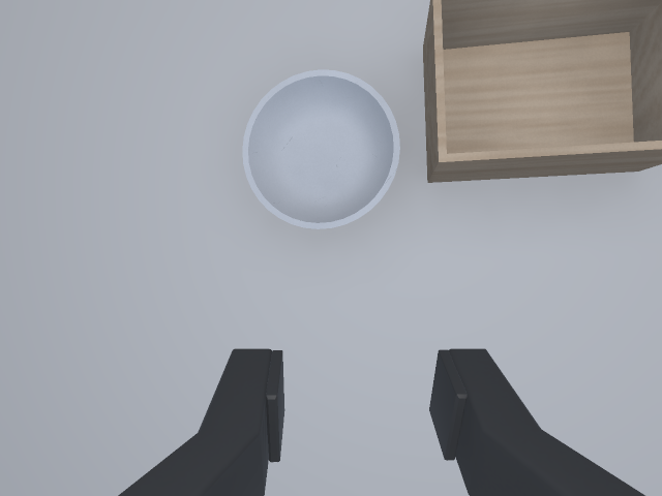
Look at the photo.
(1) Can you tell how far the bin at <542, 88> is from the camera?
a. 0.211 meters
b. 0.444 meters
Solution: a
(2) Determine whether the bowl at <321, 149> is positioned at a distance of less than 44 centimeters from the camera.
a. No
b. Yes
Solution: b
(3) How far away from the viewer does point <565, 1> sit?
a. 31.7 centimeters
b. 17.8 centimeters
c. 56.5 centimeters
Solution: b
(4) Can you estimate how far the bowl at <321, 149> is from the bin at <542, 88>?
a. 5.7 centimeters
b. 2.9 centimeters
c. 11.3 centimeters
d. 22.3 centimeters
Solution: c
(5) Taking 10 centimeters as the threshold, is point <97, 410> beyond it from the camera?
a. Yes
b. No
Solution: a
